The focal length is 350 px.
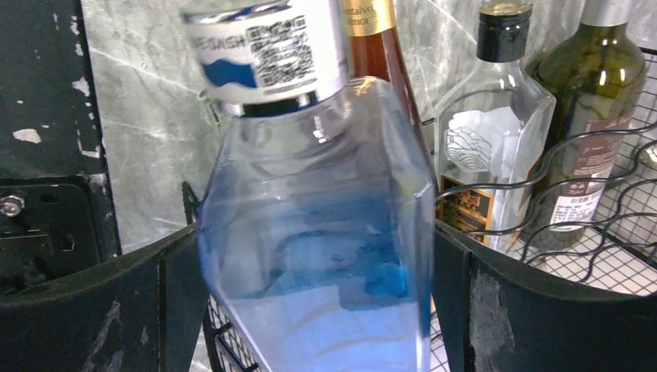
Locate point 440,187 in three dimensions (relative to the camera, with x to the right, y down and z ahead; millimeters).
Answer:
(93, 1, 290)

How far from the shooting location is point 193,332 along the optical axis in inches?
4.68

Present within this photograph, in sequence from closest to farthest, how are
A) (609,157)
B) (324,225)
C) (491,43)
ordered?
(324,225) < (491,43) < (609,157)

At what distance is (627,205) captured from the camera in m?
0.364

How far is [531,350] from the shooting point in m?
0.064

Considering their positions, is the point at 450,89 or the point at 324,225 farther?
the point at 450,89

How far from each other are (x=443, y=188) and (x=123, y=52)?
0.240 metres

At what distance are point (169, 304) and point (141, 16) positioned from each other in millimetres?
163

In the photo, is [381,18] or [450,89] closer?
[381,18]

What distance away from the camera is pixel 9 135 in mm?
196

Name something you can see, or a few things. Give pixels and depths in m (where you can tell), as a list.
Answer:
- blue bottle [309, 149]: 0.094 m
- black wire wine rack [627, 223]
- dark green wine bottle [594, 93]: 0.261 m
- amber bottle [375, 35]: 0.190 m
- clear square bottle [488, 142]

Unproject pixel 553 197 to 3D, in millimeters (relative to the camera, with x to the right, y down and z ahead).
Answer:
(207, 11, 319)

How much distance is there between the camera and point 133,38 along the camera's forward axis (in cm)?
19.5

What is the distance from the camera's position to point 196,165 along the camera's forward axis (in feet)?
0.809

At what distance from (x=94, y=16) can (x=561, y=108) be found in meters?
0.323

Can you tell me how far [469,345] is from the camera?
9.4 cm

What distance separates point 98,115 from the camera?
0.683ft

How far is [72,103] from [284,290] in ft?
0.610
